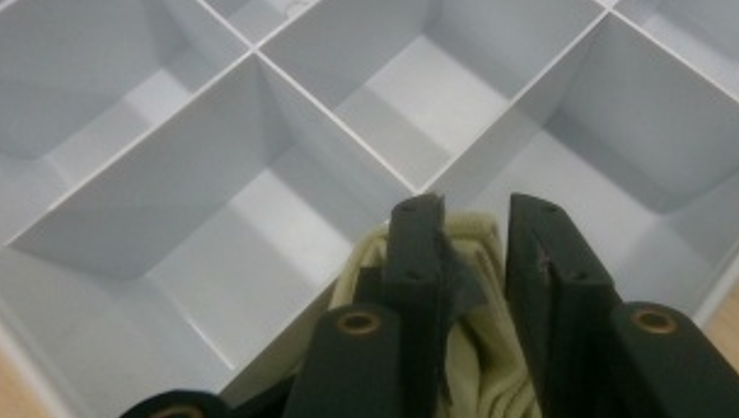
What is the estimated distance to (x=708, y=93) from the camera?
141mm

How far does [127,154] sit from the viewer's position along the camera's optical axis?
0.475ft

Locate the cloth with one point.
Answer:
(482, 385)

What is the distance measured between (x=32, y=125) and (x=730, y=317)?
24.7 centimetres

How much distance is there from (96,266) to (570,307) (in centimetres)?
14.2

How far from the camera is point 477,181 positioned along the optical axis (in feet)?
0.56

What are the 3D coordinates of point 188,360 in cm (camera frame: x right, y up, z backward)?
(-5.5, -4.7, -16.8)

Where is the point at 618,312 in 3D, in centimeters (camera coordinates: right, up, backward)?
(3.5, -1.5, -7.1)

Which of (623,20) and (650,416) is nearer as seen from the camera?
(650,416)

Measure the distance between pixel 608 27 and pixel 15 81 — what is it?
18.6 cm

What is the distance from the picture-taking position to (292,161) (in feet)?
0.64

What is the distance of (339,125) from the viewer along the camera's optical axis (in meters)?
0.14

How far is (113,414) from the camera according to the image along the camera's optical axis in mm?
107

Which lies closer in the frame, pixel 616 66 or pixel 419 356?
pixel 419 356

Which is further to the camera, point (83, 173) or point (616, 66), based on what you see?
point (83, 173)

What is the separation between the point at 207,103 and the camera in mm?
152

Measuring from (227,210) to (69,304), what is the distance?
0.216 feet

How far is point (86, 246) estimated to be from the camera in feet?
0.51
